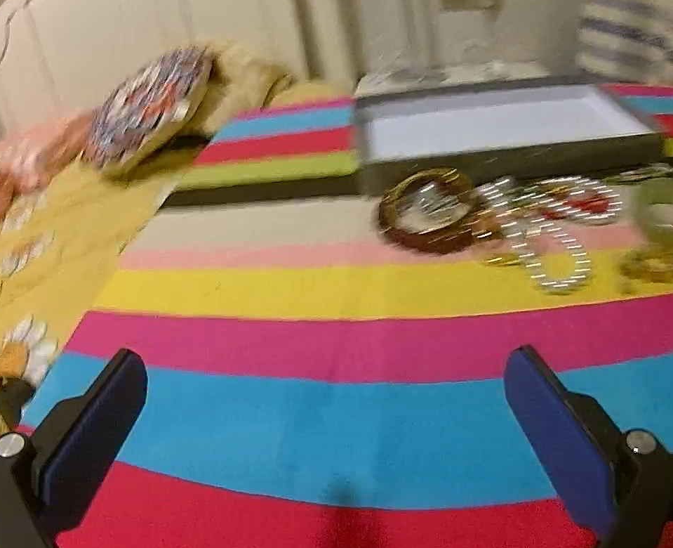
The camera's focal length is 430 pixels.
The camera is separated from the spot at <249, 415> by 213 mm.
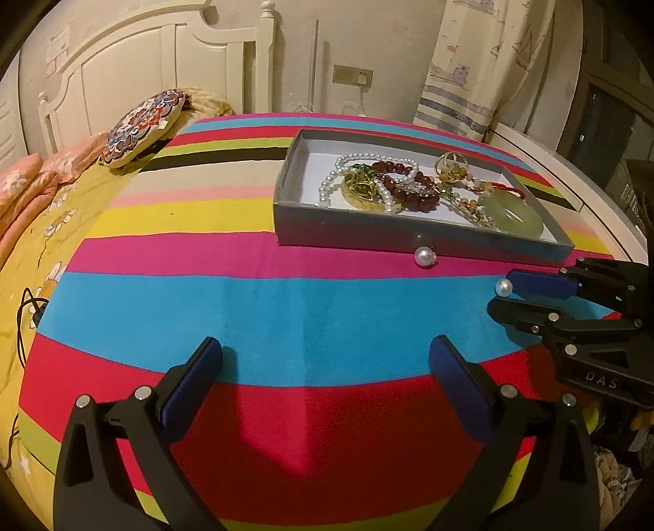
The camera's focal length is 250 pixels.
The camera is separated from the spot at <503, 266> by 177 mm.
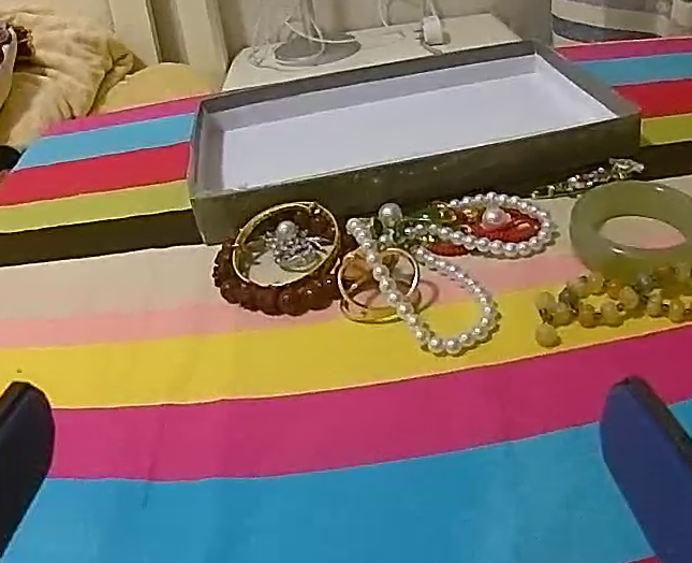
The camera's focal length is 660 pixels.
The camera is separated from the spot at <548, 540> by 214 mm.
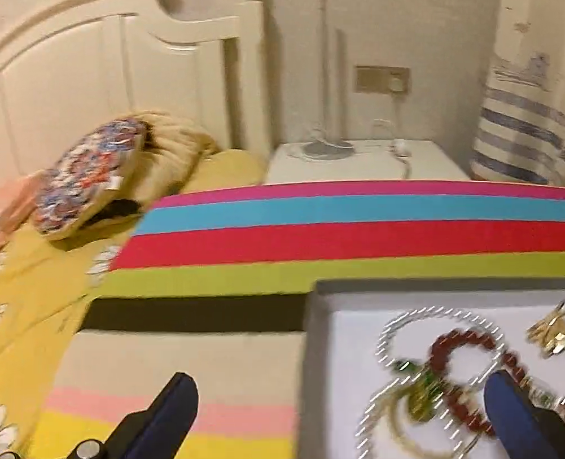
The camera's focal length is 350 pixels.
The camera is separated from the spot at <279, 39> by 949 mm.
